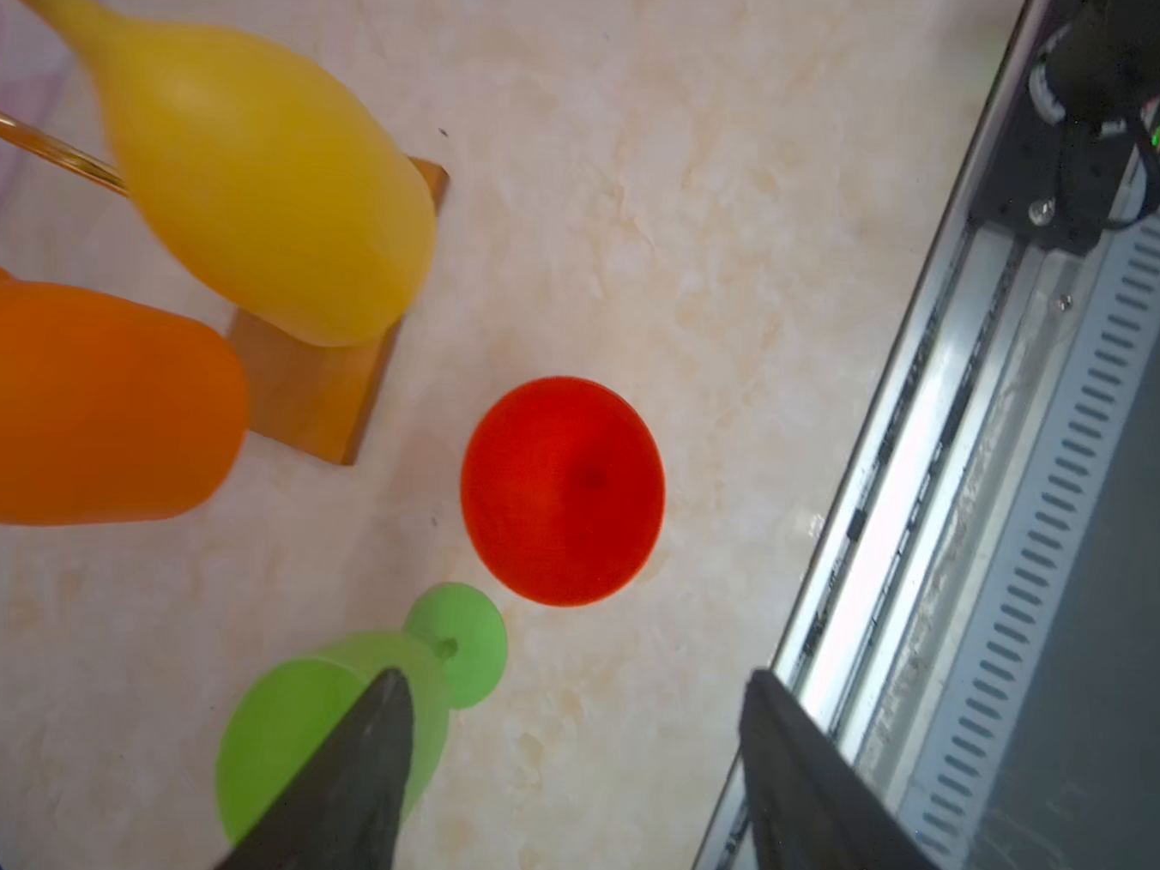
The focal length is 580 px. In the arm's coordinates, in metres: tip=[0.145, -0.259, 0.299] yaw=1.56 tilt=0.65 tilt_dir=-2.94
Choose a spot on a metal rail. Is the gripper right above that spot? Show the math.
Metal rail: pixel (928, 485)
Spot straight below the gripper: (628, 571)
Gap right in the picture ≈ 0.178 m
Gap up in the picture ≈ 0.029 m
Picture right, in the arm's axes = (cos(yaw), sin(yaw)) = (cos(1.56), sin(1.56)) = (0.011, 1.000)
Picture up, in the arm's axes = (-sin(yaw), cos(yaw)) = (-1.000, 0.011)
Move = gap right * picture right + gap up * picture up = 0.178 * (0.011, 1.000) + 0.029 * (-1.000, 0.011) = (-0.027, 0.178) m
Goal = tip + move = (0.145, -0.259) + (-0.027, 0.178) = (0.118, -0.081) m
Distance to move = sqrt((-0.027)^2 + 0.178^2) = 0.180 m
Lined up (within 0.02 m)? 0.180 >= 0.02, so no
